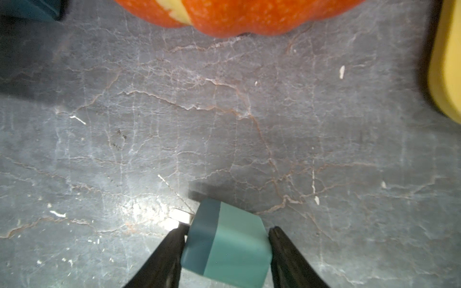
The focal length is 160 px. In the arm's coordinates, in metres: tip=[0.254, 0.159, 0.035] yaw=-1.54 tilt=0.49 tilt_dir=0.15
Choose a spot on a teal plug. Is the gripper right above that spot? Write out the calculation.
Teal plug: at (232, 246)
Where the gripper would land: (227, 235)
Error right in the image ≈ 0.004 m
Error up in the image ≈ 0.000 m
Image right, in the arm's axes = (cos(yaw), sin(yaw)) = (cos(-1.54), sin(-1.54)) = (0.031, -1.000)
Image up, in the arm's axes = (-sin(yaw), cos(yaw)) = (1.000, 0.031)
Move = error right × image right + error up × image up = 0.004 × (0.031, -1.000) + 0.000 × (1.000, 0.031) = (0.000, -0.004) m
Goal = tip + move = (0.254, 0.159) + (0.000, -0.004) = (0.254, 0.155) m
Length of the move = √(0.000² + (-0.004)²) = 0.004 m
Lined up (within 0.02 m)? 0.004 < 0.02, so yes
